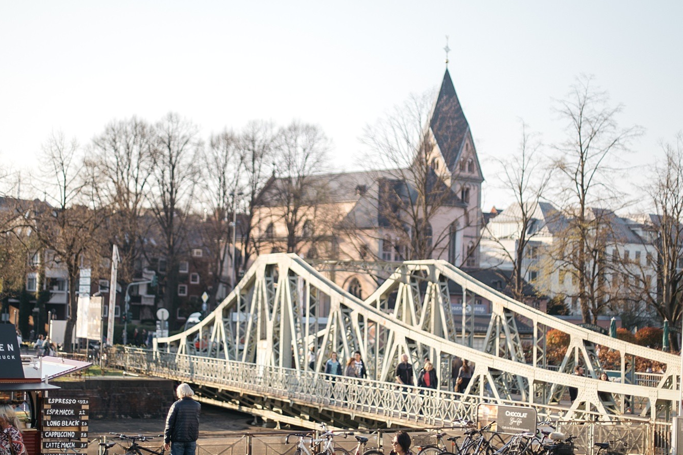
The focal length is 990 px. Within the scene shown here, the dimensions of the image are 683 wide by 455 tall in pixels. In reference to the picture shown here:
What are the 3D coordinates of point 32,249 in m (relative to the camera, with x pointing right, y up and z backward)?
(-13.64, -0.97, -43.75)

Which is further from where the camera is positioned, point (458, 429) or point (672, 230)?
point (672, 230)

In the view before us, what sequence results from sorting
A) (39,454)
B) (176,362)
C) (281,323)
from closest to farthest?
(39,454) → (281,323) → (176,362)

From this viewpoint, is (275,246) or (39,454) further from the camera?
(275,246)

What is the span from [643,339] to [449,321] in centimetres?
1649

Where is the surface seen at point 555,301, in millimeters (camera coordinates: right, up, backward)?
(9919, -3436, -45506)

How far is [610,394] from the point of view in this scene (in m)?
21.8

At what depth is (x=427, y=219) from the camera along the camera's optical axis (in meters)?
48.9

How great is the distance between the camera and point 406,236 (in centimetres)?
4955

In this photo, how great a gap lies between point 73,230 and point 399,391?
81.0ft

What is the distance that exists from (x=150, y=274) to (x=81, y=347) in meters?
20.9

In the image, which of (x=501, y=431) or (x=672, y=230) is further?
(x=672, y=230)

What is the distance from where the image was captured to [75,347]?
166ft

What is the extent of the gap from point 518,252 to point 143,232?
93.1 feet

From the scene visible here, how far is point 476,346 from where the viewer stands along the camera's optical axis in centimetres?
5366

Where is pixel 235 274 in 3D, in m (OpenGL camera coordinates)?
(-7.29, -3.25, -68.14)

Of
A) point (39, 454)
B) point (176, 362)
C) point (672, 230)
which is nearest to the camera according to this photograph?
point (39, 454)

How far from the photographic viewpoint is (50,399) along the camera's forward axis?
39.9 ft

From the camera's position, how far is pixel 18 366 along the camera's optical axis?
1141 cm

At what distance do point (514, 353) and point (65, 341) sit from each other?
81.4 ft

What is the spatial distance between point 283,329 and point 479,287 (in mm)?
8130

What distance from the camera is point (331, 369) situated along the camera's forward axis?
28.9m

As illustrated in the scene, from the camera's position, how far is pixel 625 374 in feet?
98.2
